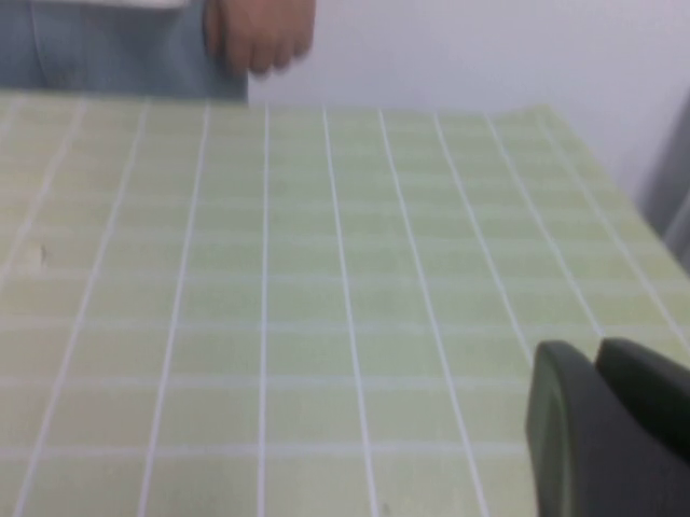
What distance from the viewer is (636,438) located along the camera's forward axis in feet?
0.27

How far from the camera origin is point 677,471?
74 millimetres

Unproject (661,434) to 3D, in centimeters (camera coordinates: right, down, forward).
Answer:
(4.1, 2.1, 8.4)

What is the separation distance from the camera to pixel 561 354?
0.11 meters

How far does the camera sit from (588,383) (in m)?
0.10

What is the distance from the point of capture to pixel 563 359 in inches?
4.38

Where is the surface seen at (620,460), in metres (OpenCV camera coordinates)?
(0.032, 0.022, 0.076)

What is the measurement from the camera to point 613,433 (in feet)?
0.27

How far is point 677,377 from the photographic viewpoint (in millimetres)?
100

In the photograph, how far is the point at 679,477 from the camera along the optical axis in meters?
0.07

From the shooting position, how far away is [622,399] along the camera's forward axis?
9.4 cm
